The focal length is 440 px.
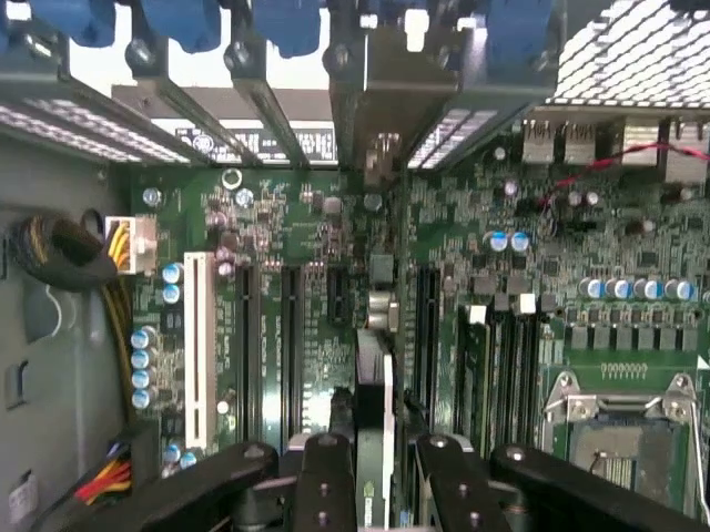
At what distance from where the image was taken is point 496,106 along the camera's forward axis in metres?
0.10

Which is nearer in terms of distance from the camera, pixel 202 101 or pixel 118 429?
pixel 202 101

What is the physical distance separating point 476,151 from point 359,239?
6.6 centimetres

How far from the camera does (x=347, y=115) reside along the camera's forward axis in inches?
4.57

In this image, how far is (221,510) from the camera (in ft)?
0.29

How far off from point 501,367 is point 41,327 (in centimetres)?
18.7

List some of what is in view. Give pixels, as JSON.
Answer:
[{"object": "gpu", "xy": [375, 377]}]

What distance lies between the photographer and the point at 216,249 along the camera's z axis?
0.20 meters

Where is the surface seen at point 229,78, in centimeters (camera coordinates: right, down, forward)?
(-2.7, -4.1, 9.3)

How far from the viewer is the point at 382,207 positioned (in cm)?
19.9

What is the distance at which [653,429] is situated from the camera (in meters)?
0.20

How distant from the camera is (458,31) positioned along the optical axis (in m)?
0.09

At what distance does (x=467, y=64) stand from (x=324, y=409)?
0.16 metres

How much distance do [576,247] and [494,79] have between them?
0.451 ft

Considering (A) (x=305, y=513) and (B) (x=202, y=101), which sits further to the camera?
(B) (x=202, y=101)

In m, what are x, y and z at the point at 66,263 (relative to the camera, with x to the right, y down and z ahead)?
(-0.094, -0.003, 0.141)

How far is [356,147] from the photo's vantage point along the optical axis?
0.15 m

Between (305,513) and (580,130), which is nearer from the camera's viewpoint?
(305,513)
